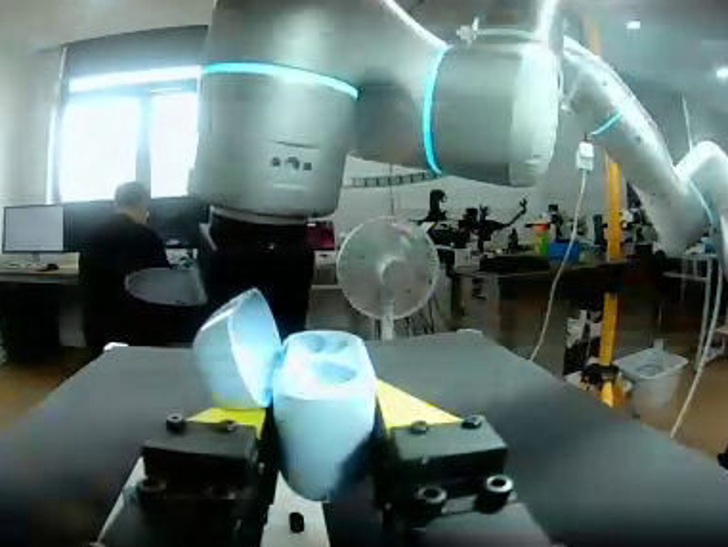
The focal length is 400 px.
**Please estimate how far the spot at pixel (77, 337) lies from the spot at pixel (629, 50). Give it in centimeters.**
Approx. 519 centimeters.

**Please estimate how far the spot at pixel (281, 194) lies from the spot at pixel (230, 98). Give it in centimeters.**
Approx. 6 centimeters.

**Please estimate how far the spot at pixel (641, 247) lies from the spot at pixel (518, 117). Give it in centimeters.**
Approx. 210 centimeters.

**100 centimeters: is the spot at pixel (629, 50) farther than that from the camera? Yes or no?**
Yes.

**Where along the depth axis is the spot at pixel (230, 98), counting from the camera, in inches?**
Approx. 7 inches.

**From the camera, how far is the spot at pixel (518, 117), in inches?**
Approx. 8 inches.

